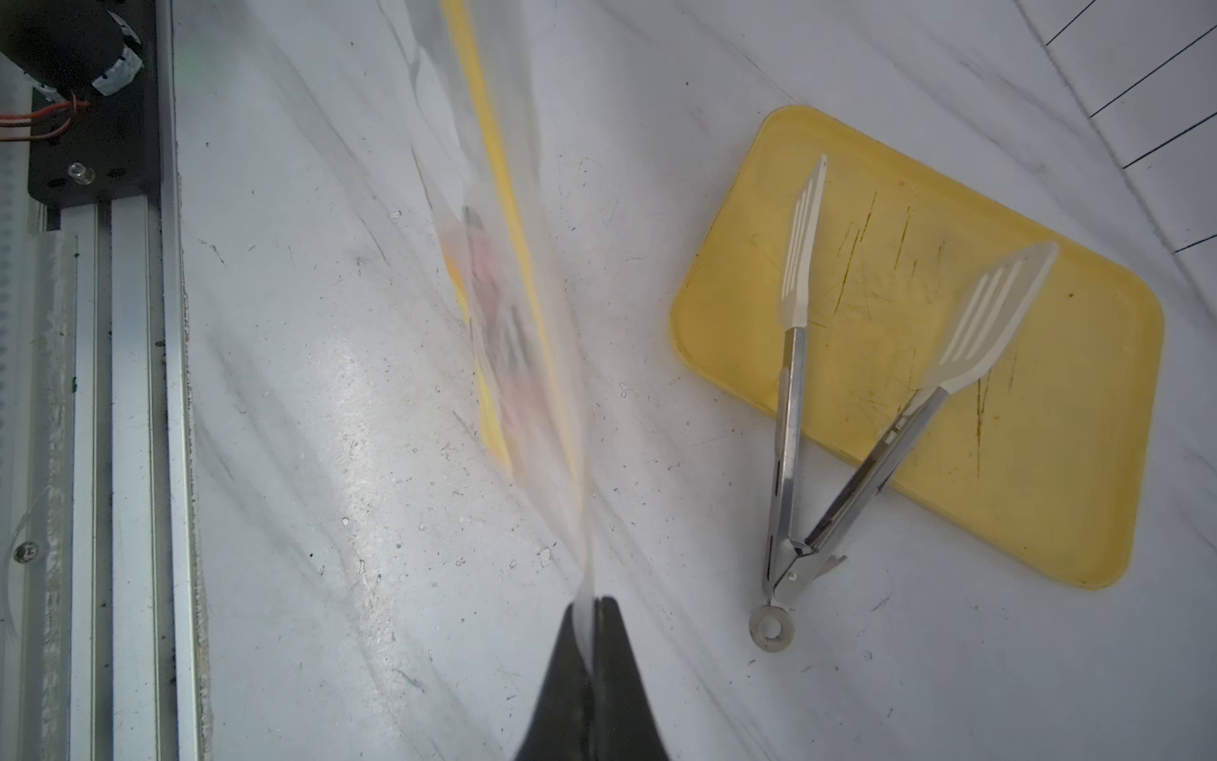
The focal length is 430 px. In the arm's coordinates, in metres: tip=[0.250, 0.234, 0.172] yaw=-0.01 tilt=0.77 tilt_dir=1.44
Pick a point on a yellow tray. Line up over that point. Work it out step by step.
Yellow tray: at (1024, 463)
Going straight down, the gripper lands at: (560, 561)
Error right in the picture ≈ 0.302 m
Error up in the picture ≈ 0.058 m
Picture right, in the arm's axes = (cos(yaw), sin(yaw)) = (cos(-0.01), sin(-0.01)) = (1.000, -0.010)
Picture up, in the arm's axes = (-sin(yaw), cos(yaw)) = (0.010, 1.000)
Move = error right · picture right + error up · picture up = 0.302 · (1.000, -0.010) + 0.058 · (0.010, 1.000) = (0.303, 0.055) m
Goal = tip + move = (0.250, 0.234) + (0.303, 0.055) = (0.553, 0.289) m
Distance to move = √(0.303² + 0.055²) = 0.308 m
Lined up already (within 0.02 m)? 0.308 ≥ 0.02, so no
